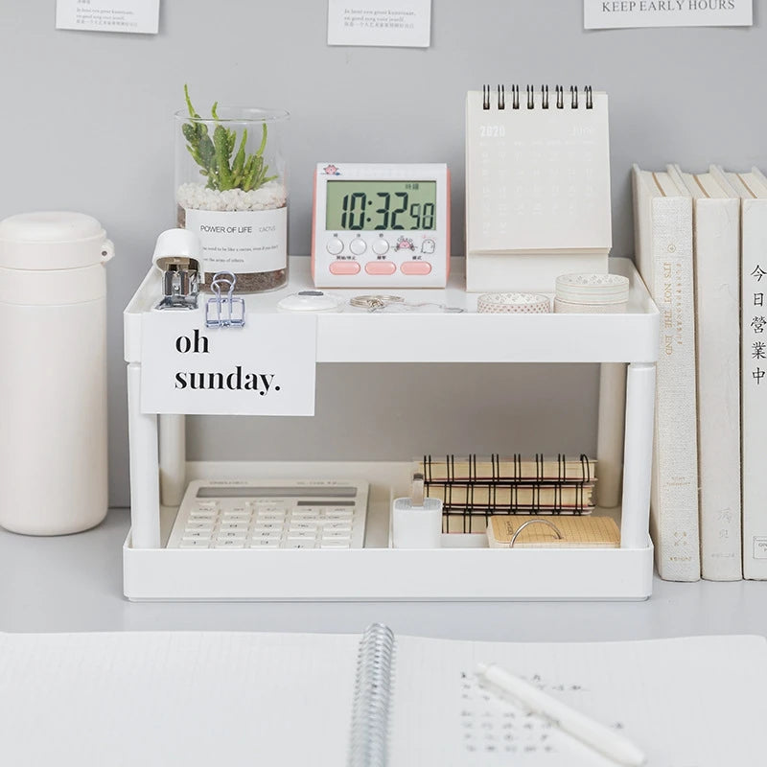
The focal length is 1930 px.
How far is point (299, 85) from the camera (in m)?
1.222
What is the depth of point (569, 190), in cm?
116.2
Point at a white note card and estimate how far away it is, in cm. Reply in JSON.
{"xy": [227, 365], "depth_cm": 108.2}
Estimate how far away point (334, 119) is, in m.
1.228
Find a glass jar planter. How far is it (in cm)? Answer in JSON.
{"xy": [235, 194], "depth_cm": 114.5}
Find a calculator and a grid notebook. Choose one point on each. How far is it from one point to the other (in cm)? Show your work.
Calculator: pixel (270, 514), depth: about 119.6 cm
Grid notebook: pixel (506, 486), depth: about 118.1 cm
Gap across the image: about 14.7 cm
Depth gap = 119.6 - 118.1 = 1.5 cm
Distance = sqrt(gap across the image^2 + depth gap^2) = sqrt(14.7^2 + 1.5^2) = 14.8 cm
